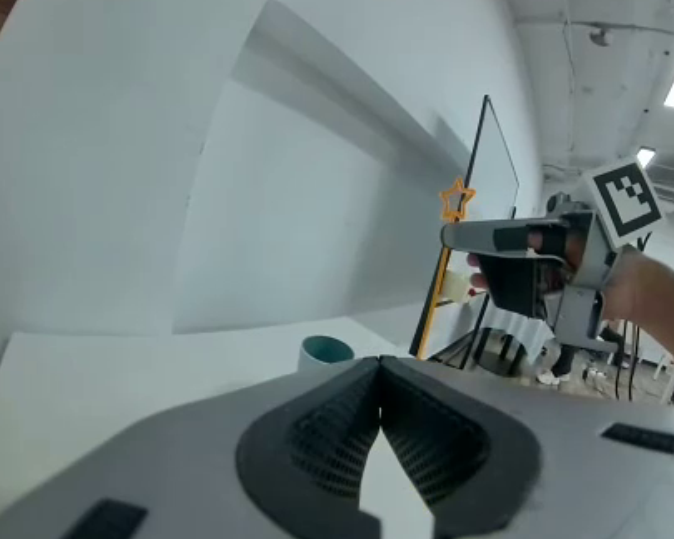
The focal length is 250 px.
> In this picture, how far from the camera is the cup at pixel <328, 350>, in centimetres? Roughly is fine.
39 cm
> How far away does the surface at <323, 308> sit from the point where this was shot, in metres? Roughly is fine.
0.97 m
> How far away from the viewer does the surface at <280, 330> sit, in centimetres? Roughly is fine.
61 cm
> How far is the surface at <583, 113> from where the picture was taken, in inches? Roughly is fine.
75 in
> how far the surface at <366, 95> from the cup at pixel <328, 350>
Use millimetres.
736 mm
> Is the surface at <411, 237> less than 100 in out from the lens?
Yep
